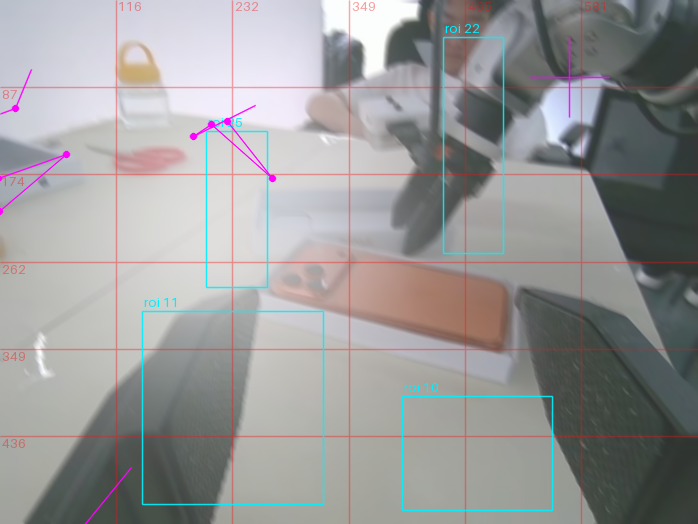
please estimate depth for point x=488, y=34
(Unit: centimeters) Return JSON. {"estimate_cm": 31.5}
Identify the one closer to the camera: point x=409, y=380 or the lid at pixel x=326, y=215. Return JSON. {"estimate": "point x=409, y=380"}
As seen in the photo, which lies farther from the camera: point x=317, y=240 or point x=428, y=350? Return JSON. {"estimate": "point x=317, y=240"}
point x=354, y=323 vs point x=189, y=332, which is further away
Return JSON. {"estimate": "point x=354, y=323"}
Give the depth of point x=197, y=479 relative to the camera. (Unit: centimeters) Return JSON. {"estimate_cm": 6.7}
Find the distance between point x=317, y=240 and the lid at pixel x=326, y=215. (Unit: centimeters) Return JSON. {"estimate_cm": 9.2}
